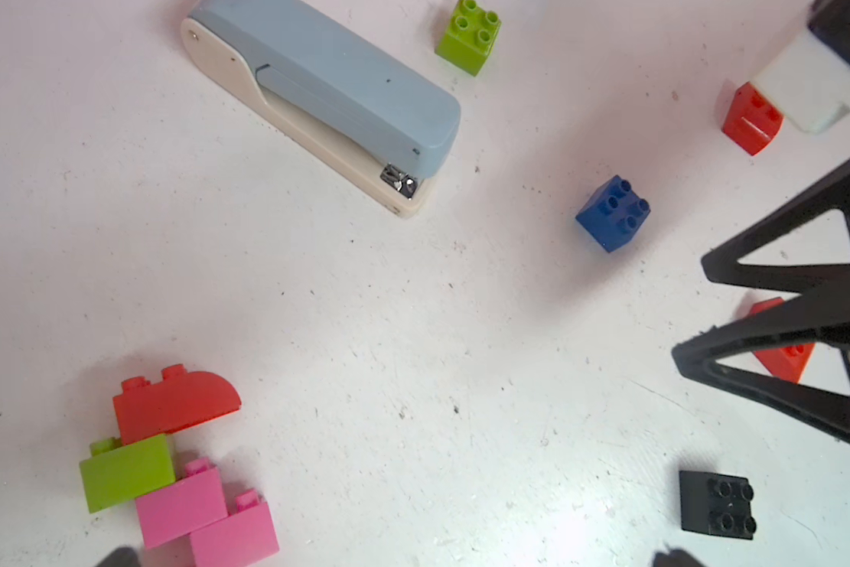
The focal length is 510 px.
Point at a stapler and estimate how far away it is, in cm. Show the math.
Location: (331, 89)
Edges: (197, 4), (442, 167)
Apparent size = sqrt((442 - 197)**2 + (167 - 4)**2) = 294 px
True size ~ 14.0 cm
Distance from the camera = focal length * true size / apparent size = 510 * 14.0 / 294 = 24.3 cm
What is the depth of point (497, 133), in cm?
33.3
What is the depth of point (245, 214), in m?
0.274
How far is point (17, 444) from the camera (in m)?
0.220
